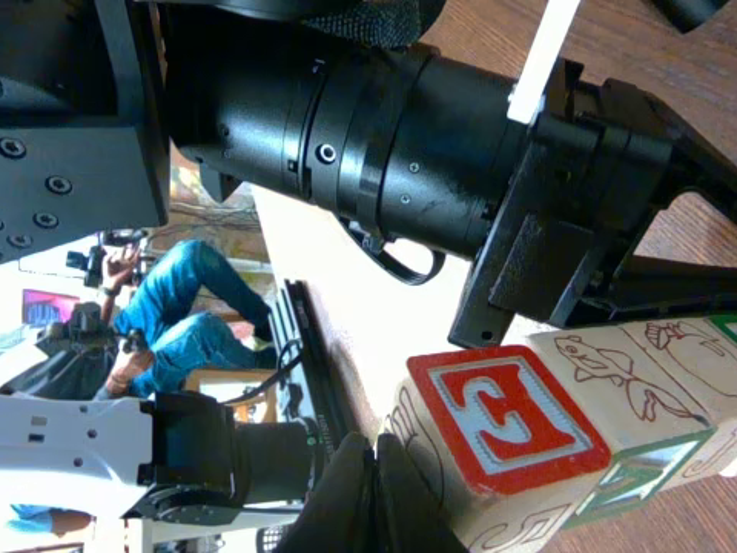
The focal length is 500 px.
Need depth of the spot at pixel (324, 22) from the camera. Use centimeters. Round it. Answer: 14 centimeters
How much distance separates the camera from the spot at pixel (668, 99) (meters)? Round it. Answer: 0.21 meters
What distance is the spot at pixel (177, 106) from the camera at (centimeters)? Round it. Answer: 15 centimeters
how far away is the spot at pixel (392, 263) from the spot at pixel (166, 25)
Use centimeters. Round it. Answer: 11 centimeters
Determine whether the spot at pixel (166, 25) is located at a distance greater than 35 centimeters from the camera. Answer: Nope
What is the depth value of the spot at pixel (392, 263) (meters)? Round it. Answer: 0.19 meters
